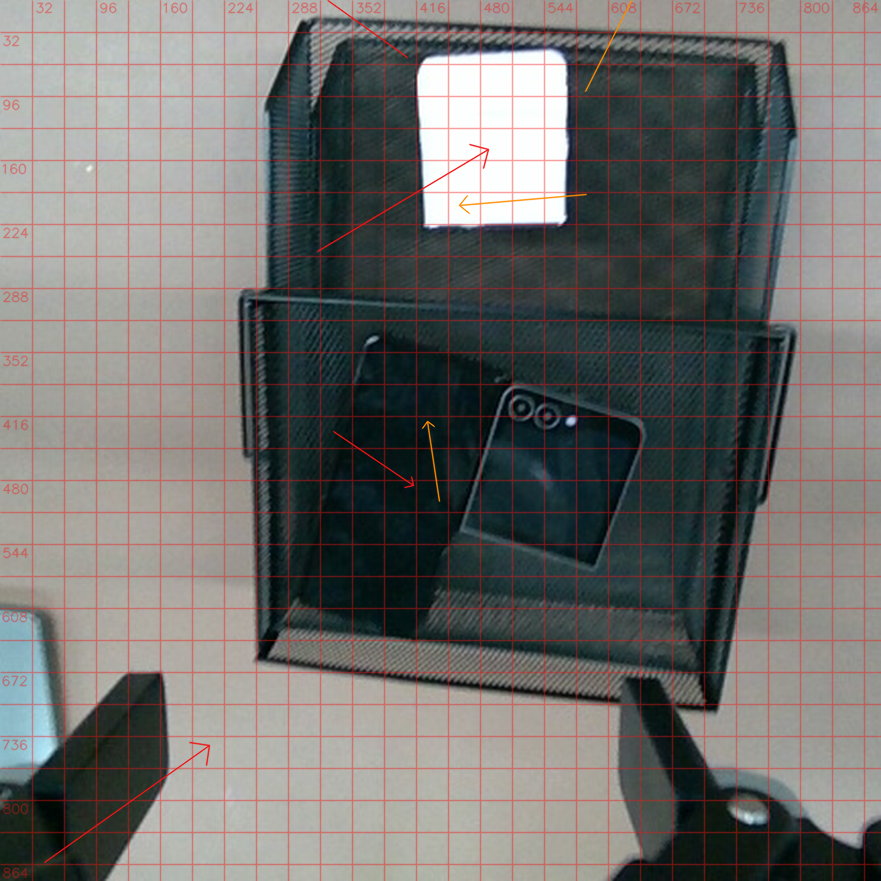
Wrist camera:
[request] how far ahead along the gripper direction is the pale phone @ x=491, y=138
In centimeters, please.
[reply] 25.6
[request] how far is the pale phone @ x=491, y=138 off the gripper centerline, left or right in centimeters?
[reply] 3.3 to the right
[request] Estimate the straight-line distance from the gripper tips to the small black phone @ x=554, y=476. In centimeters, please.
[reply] 23.6
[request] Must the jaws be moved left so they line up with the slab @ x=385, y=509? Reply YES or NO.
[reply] YES
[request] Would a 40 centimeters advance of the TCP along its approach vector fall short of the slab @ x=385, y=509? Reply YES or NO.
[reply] NO
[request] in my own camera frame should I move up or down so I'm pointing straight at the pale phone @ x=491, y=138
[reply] up
